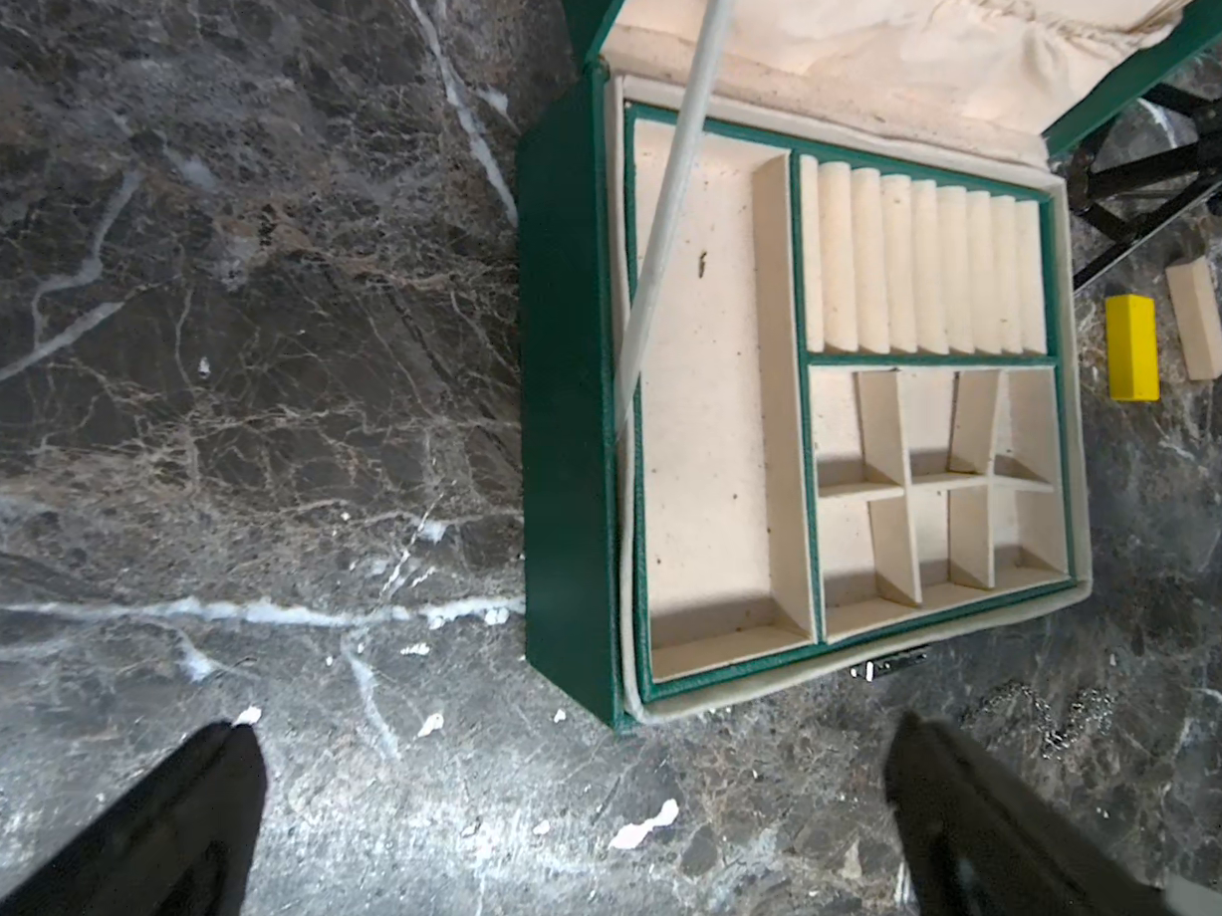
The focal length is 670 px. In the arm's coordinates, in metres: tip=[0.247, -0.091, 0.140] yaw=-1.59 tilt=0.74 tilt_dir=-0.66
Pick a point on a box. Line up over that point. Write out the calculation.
Box: at (873, 487)
Spot straight below the gripper: (378, 587)
Error right in the image ≈ 0.159 m
Error up in the image ≈ 0.027 m
Image right, in the arm's axes = (cos(yaw), sin(yaw)) = (cos(-1.59), sin(-1.59)) = (-0.019, -1.000)
Image up, in the arm's axes = (-sin(yaw), cos(yaw)) = (1.000, -0.019)
Move = error right × image right + error up × image up = 0.159 × (-0.019, -1.000) + 0.027 × (1.000, -0.019) = (0.024, -0.160) m
New position = tip + move = (0.247, -0.091) + (0.024, -0.160) = (0.271, -0.251) m
Length of the move = √(0.024² + (-0.160)²) = 0.162 m
Already lined up (within 0.02 m)? 0.162 ≥ 0.02, so no
